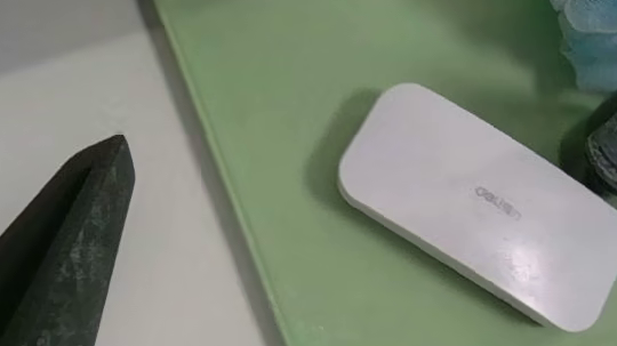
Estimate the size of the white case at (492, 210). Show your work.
Real size ≈ 12.9 cm
Opposite edges: (360, 126), (612, 286)
Size in pixels = √((612 - 360)² + (286 - 126)²) = 299 px
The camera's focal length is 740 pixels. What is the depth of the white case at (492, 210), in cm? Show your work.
Distance = focal length × real size / size in pixels = 740 × 12.9 / 299 = 31.9 cm
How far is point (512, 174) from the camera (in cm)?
31.7
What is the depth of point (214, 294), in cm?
31.7
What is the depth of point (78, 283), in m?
0.094
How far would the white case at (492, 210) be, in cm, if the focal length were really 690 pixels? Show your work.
Distance = focal length × real size / size in pixels = 690 × 12.9 / 299 = 29.8 cm
